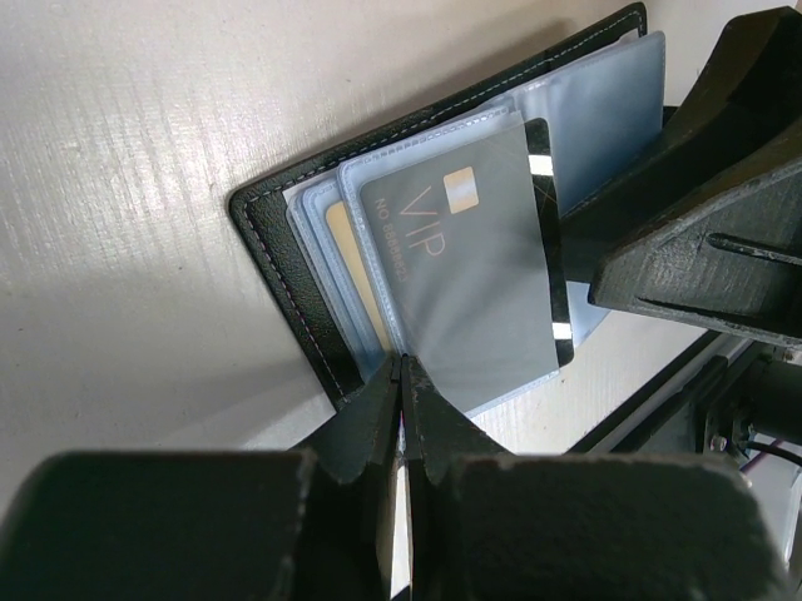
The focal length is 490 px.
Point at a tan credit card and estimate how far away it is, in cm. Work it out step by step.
Pixel: (338, 222)
Edge pixels: (333, 205), (375, 333)
Size in pixels = √((375 - 333)² + (333 - 205)²) = 135 px
Real size ≈ 3.7 cm
Distance = focal length · real size / size in pixels = 490 · 3.7 / 135 = 13.4 cm
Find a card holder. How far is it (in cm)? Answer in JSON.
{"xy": [257, 205], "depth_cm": 11.6}
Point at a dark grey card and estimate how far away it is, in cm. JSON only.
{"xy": [453, 218], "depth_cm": 13.5}
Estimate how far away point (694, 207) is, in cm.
12.5
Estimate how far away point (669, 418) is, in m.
0.316
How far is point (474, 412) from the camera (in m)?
0.162
